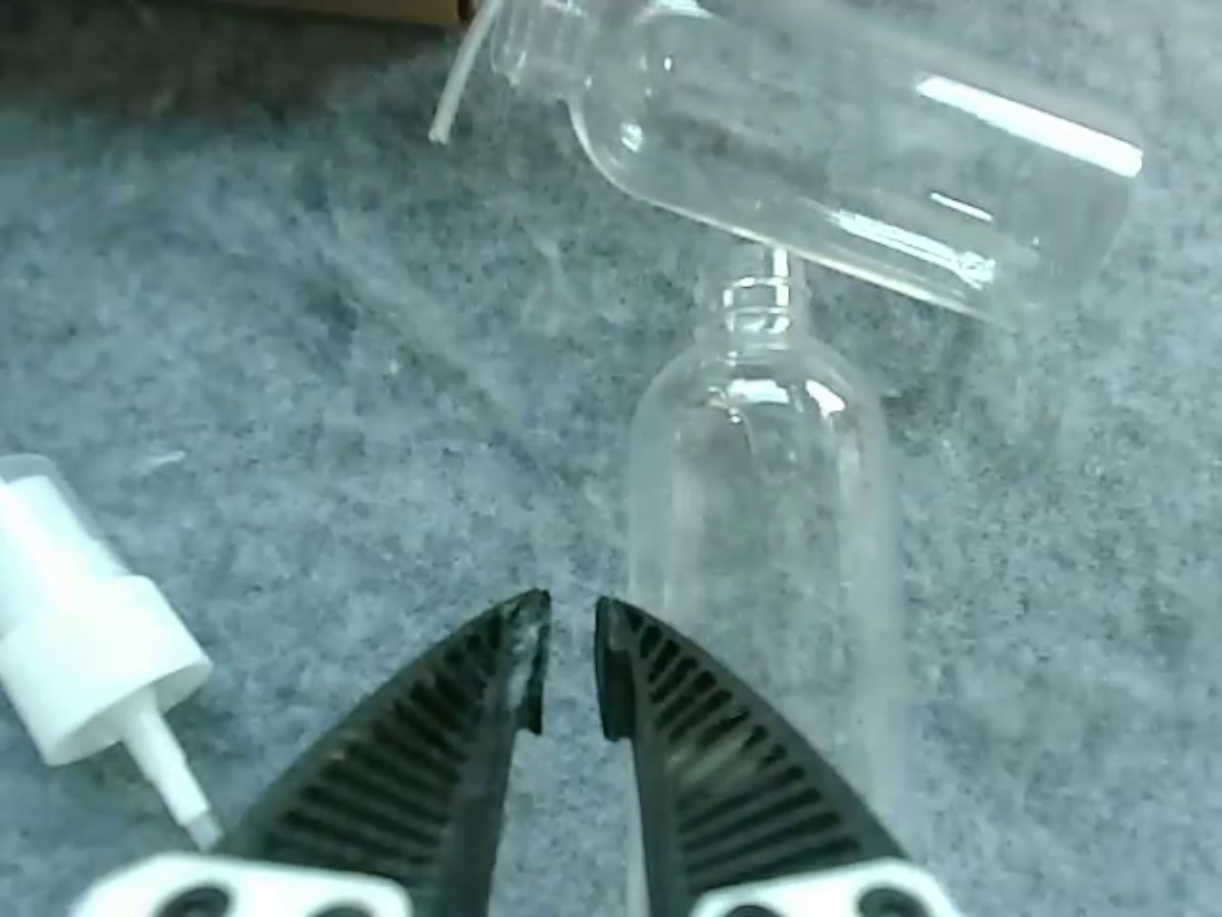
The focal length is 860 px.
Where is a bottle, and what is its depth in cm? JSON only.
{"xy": [760, 516], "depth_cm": 16.5}
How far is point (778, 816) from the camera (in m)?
0.085
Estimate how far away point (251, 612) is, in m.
0.145
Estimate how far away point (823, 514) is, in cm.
16.8
